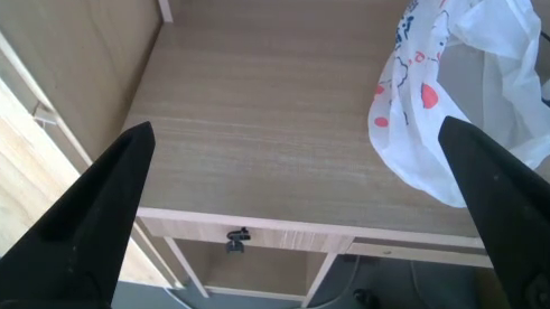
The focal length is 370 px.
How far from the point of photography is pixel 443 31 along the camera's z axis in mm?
410

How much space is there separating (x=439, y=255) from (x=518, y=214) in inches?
18.97

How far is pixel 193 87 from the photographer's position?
0.51 meters

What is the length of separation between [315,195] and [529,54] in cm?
34.6

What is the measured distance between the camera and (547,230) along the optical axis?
86mm

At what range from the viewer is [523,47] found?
0.51 m

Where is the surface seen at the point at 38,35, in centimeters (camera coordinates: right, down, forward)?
(-21.4, -10.8, 32.6)

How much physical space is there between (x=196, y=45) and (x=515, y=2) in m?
0.45

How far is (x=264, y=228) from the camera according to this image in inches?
16.80

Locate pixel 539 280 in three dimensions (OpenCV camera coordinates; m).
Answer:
(0.060, 0.029, 0.088)

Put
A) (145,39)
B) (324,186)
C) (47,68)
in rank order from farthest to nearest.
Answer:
(145,39) > (324,186) > (47,68)

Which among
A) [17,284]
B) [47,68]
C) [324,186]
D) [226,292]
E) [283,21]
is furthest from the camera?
[226,292]

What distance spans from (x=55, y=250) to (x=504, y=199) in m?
0.11

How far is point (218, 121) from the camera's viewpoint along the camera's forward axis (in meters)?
0.48

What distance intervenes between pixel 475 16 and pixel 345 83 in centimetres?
20.5

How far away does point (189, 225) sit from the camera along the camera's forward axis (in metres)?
0.47

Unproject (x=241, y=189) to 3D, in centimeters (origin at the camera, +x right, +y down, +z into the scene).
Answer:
(-4.0, 4.1, 42.9)

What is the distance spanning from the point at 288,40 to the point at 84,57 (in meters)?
0.29

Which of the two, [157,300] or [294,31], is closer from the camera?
[294,31]

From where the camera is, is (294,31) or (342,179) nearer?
(342,179)

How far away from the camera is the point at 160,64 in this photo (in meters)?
0.53

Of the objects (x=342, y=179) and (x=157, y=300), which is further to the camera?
(x=157, y=300)

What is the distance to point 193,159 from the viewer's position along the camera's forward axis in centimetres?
44.8
